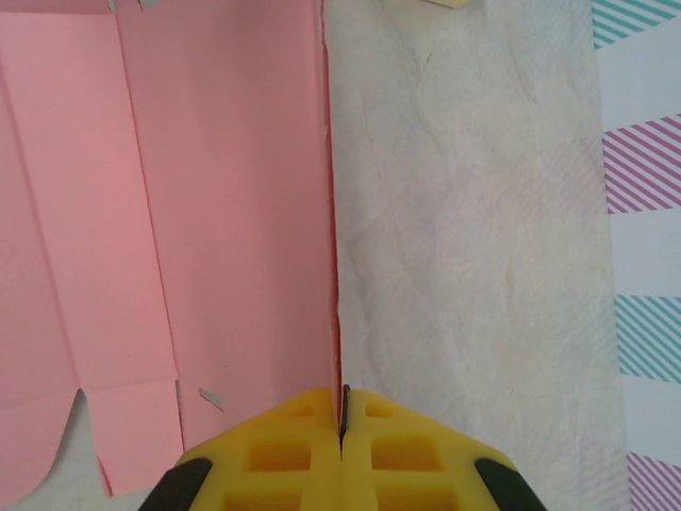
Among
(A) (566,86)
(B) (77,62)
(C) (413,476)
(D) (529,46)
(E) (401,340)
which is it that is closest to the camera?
(C) (413,476)

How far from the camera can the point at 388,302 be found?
280mm

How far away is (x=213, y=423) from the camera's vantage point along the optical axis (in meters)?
0.209

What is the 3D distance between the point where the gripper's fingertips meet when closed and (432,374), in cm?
22.5

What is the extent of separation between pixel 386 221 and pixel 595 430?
0.340m

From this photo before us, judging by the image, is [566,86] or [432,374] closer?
[432,374]

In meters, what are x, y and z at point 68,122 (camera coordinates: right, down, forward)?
(-0.117, -0.059, 0.182)

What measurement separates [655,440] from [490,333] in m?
0.270

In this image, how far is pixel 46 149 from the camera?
0.178 m

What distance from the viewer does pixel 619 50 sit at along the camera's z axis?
1.384 feet

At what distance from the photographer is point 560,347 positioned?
39.2 cm

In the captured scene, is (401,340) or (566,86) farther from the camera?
(566,86)

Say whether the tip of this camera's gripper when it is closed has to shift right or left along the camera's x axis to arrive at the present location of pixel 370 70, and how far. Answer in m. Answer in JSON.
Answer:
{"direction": "right", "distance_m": 0.022}

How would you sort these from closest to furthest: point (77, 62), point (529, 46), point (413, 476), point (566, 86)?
point (413, 476) → point (77, 62) → point (529, 46) → point (566, 86)

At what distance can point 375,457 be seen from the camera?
6.9 cm

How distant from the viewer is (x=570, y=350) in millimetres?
403

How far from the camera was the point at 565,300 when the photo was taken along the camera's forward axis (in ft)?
1.311

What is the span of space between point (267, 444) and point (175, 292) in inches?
5.90

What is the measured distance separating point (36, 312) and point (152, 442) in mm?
79

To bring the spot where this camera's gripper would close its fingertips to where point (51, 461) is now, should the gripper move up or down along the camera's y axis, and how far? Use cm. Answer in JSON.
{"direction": "down", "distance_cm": 5.2}

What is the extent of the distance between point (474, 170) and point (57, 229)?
28.0cm

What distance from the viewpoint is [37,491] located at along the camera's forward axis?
0.173 meters

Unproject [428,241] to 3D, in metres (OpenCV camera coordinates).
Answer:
(0.067, -0.011, 0.301)

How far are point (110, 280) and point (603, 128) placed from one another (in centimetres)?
48.7

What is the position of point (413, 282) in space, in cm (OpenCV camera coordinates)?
(5.4, 1.8, 29.2)

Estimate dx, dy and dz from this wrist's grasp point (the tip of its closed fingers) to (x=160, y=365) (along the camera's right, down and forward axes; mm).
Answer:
(-87, 18, 109)

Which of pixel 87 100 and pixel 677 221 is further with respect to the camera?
pixel 677 221
